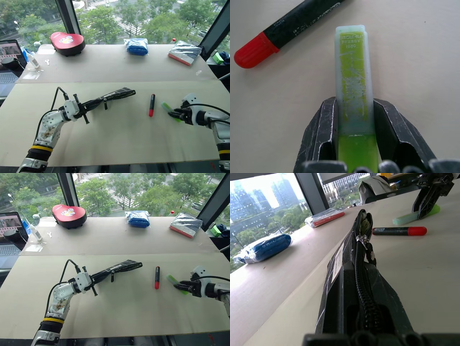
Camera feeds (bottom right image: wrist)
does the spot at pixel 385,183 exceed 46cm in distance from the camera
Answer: Yes
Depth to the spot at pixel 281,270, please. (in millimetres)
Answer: 359mm
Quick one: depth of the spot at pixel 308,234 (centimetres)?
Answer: 57.5cm
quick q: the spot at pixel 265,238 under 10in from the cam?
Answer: No
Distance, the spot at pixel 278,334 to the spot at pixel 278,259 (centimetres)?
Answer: 30.5cm
